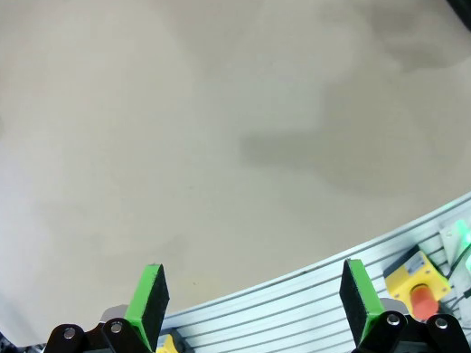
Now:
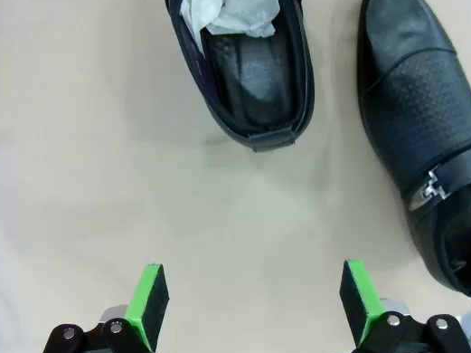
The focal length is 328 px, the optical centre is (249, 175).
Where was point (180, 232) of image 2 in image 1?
[210, 63]
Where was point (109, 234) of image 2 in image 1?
[140, 94]
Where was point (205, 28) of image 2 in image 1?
out of view
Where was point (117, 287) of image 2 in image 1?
[157, 162]
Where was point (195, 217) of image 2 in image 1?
[223, 41]
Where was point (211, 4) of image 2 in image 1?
out of view
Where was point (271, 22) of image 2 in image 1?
out of view
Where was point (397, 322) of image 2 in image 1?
on the gripper
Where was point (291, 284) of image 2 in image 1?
[348, 100]
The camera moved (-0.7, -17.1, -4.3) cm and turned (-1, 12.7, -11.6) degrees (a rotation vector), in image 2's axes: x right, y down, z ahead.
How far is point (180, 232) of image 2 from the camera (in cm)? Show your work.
In image 1: (210, 63)
Lens distortion: too large to triangulate
Depth ~ 31.0 cm
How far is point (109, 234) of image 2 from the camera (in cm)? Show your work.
In image 1: (140, 94)
Lens distortion: too large to triangulate
Depth ~ 31.4 cm
